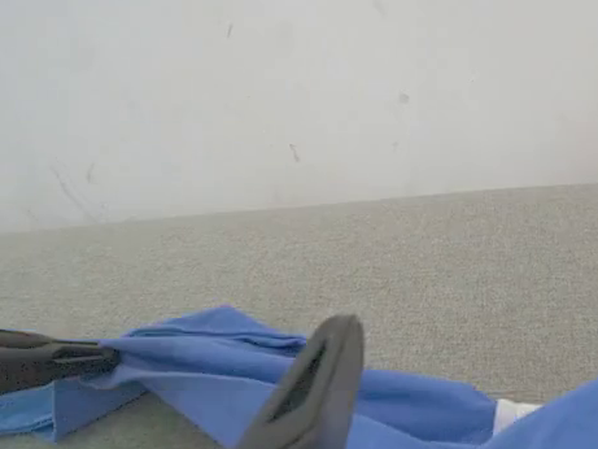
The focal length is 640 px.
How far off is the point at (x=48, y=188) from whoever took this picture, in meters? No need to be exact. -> 0.82 meters
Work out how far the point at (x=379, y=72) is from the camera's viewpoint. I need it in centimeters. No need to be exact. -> 64 centimeters
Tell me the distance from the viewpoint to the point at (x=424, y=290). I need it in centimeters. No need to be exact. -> 39 centimeters
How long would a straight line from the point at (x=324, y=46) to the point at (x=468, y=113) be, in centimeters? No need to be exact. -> 15 centimeters
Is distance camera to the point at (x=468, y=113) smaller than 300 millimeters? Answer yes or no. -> no
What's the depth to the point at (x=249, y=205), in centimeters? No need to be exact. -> 76 centimeters
